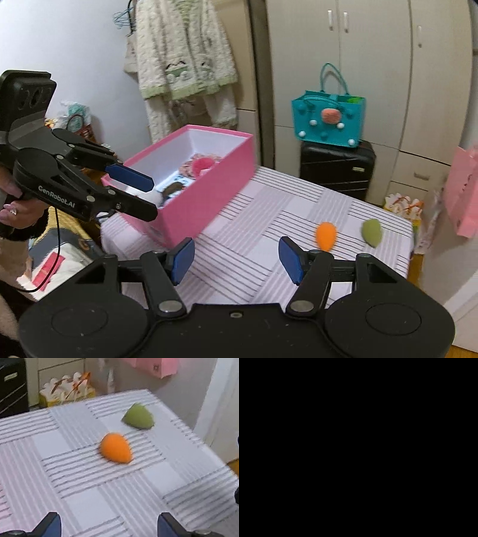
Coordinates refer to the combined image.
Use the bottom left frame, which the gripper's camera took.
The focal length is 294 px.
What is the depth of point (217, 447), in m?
1.226
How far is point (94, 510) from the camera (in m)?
0.371
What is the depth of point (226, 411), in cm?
105.8
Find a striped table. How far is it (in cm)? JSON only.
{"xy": [103, 498], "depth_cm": 38.7}
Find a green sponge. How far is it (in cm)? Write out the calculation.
Pixel: (138, 416)
Opposite edges: (128, 409), (152, 427)
Span in the image = √((152 - 128)² + (427 - 409)²) = 30 px
Real span ≈ 5.0 cm
Distance = focal length × real span / span in the image = 294 × 5.0 / 30 = 49.0 cm
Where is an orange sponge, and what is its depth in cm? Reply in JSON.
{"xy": [115, 448], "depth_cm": 42.1}
